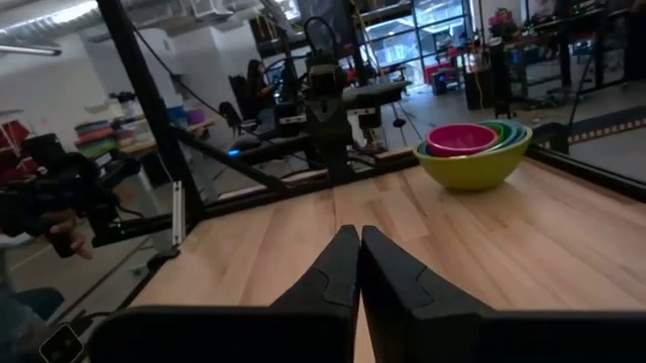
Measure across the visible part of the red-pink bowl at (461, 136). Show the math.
True size ≈ 11.6 cm
Edge pixels: (426, 140), (497, 140)
Size in the image = 497 - 426 = 71 px
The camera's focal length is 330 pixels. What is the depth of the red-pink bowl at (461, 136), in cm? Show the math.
Depth = focal length * true size / size in the image = 330 * 11.6 / 71 = 53.9 cm
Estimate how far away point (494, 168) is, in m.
0.506
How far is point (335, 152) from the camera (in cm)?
72.9
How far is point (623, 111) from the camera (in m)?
3.383
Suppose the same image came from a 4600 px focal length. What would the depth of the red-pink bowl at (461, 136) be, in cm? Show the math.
Depth = focal length * true size / size in the image = 4600 * 11.6 / 71 = 751.5 cm
